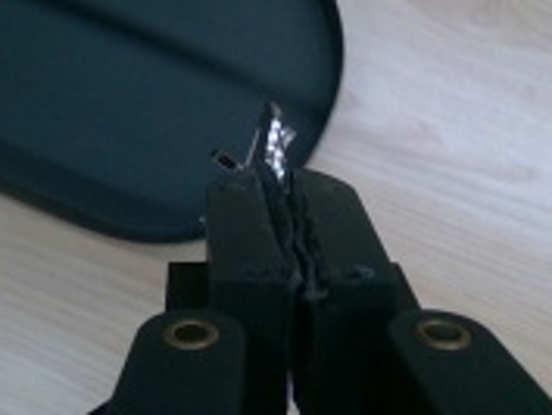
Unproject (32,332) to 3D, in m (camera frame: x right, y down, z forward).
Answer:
(-0.114, 0.058, 0.310)

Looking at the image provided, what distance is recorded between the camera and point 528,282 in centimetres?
31.0

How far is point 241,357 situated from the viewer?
0.226ft

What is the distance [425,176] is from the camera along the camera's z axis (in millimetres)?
307

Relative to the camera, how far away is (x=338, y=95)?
30.3cm

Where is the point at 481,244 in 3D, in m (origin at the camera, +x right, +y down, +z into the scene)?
(0.090, 0.016, 0.309)

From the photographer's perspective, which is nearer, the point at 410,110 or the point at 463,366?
the point at 463,366

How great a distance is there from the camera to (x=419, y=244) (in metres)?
0.309

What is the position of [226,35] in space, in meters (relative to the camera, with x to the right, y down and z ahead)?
(-0.023, -0.077, 0.303)

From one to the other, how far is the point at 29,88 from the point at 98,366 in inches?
5.22

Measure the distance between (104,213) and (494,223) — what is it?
17.5 centimetres

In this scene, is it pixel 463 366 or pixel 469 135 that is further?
pixel 469 135

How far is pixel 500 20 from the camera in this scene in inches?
11.97

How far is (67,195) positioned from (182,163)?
5.6 centimetres

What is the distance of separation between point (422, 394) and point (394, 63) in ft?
0.837

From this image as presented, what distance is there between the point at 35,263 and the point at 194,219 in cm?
7.7

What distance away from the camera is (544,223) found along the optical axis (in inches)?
12.17

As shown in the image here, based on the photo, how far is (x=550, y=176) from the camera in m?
0.308

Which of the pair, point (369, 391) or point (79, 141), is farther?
point (79, 141)

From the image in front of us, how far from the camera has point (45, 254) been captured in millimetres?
308

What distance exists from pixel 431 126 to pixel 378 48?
42 mm
